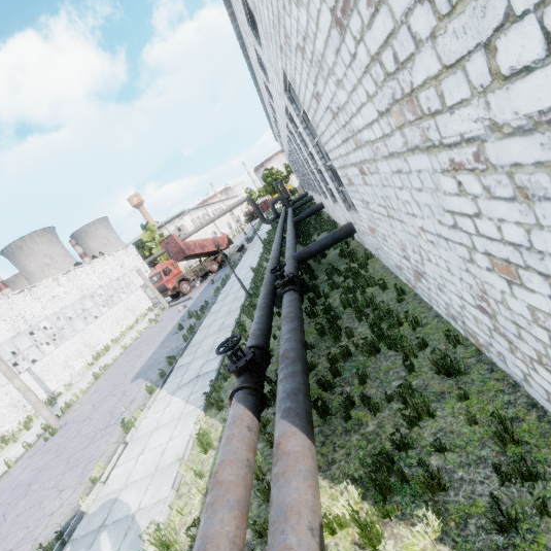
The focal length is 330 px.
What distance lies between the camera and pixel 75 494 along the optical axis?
8966mm

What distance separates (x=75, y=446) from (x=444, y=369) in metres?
13.5

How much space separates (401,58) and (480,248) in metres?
2.05

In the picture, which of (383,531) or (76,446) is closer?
(383,531)

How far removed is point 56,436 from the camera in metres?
14.9

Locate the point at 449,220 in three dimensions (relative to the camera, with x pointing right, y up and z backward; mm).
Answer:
(2076, 646, -3977)

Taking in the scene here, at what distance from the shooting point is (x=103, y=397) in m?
16.4

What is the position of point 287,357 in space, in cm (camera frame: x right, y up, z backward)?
(24, -162, -639)

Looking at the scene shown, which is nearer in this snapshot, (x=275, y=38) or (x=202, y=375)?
(x=275, y=38)

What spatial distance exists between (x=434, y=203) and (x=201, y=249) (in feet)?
106

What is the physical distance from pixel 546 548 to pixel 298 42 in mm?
8036

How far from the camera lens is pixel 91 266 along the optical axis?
34167mm

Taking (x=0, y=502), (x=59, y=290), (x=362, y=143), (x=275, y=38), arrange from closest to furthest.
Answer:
1. (x=362, y=143)
2. (x=275, y=38)
3. (x=0, y=502)
4. (x=59, y=290)

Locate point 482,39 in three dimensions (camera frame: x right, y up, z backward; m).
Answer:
(1.24, 1.41, -2.03)

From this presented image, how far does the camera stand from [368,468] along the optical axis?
484cm

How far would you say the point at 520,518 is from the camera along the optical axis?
3308 mm

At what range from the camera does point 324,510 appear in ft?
15.1

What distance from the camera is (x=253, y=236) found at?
156 feet

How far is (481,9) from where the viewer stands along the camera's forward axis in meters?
1.92

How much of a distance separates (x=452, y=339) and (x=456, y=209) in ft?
11.1

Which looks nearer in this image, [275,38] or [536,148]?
[536,148]

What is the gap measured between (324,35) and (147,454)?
10052 mm

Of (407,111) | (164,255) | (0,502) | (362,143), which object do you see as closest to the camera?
(407,111)
